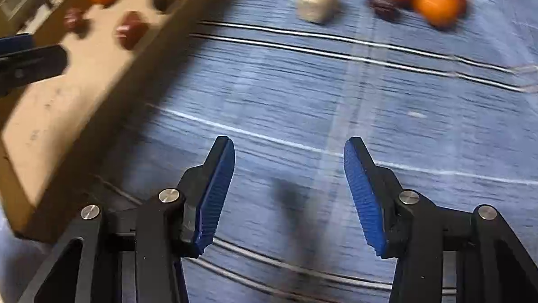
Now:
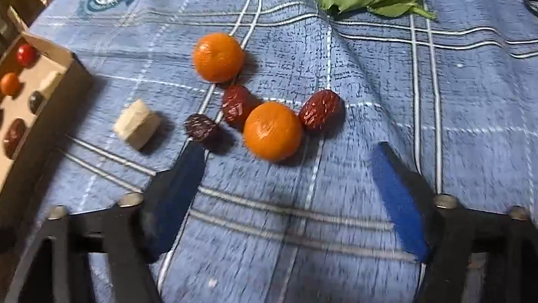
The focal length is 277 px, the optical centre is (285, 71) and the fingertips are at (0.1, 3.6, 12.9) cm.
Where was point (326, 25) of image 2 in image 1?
out of view
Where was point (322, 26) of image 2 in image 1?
out of view
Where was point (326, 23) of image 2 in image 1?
out of view
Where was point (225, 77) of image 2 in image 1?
out of view
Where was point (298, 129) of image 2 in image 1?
[457, 6]
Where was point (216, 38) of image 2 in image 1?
out of view
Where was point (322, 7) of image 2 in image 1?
out of view
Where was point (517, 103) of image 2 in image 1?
out of view
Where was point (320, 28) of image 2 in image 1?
out of view
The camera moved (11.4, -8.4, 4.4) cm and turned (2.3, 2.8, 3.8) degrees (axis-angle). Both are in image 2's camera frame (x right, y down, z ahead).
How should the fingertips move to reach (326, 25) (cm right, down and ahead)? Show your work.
Same point in image 1: out of view, so can't triangulate
Depth by eye ≈ 19.6 cm
Right of the camera = (x - centre x) · depth / focal length = (326 - 285) · 19.6 / 277 = 2.9 cm
Down from the camera = (y - centre y) · depth / focal length = (25 - 71) · 19.6 / 277 = -3.3 cm
Offset = (right, down, depth) - fingertips = (2.9, -3.3, 19.6) - (0.1, 3.6, 12.9) = (2.8, -6.9, 6.7) cm
Between the fingers? no
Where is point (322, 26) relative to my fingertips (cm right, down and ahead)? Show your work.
Same point in image 1: out of view, so can't triangulate
Depth by eye ≈ 19.5 cm
Right of the camera = (x - centre x) · depth / focal length = (322 - 285) · 19.5 / 277 = 2.6 cm
Down from the camera = (y - centre y) · depth / focal length = (26 - 71) · 19.5 / 277 = -3.2 cm
Offset = (right, down, depth) - fingertips = (2.6, -3.2, 19.5) - (0.1, 3.6, 12.9) = (2.5, -6.8, 6.6) cm
Between the fingers? no
